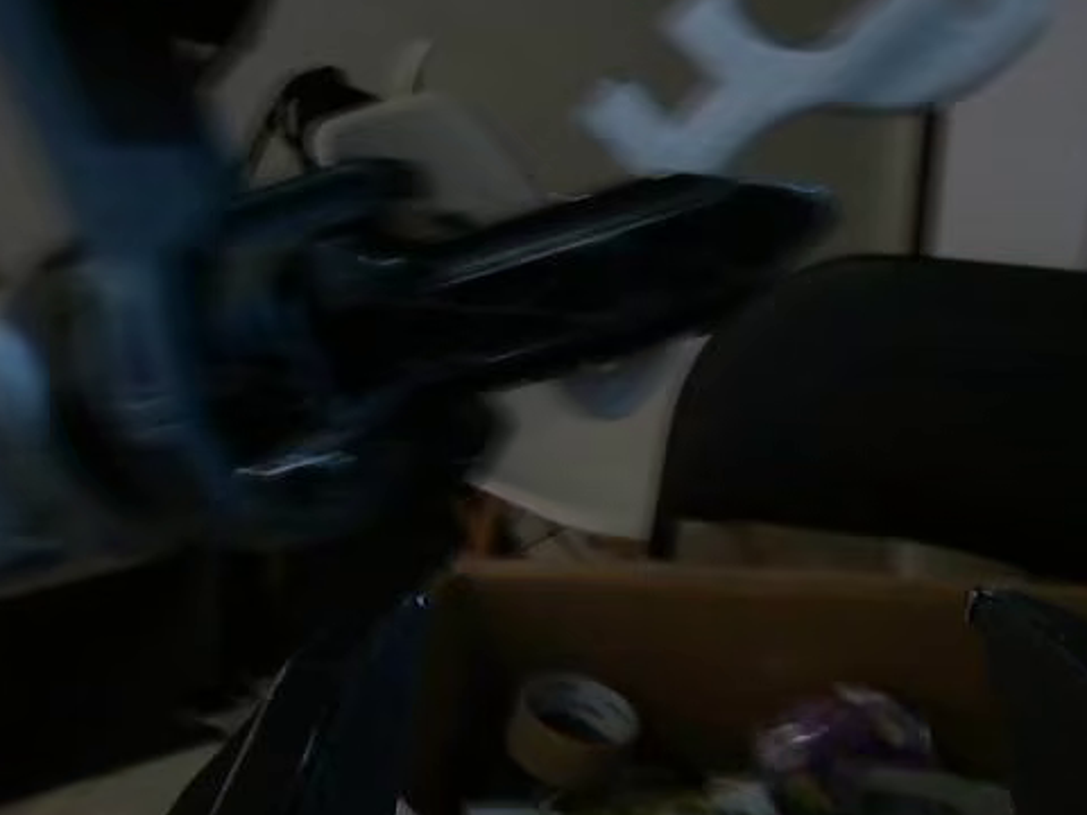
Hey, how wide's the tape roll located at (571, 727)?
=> 2.4 inches
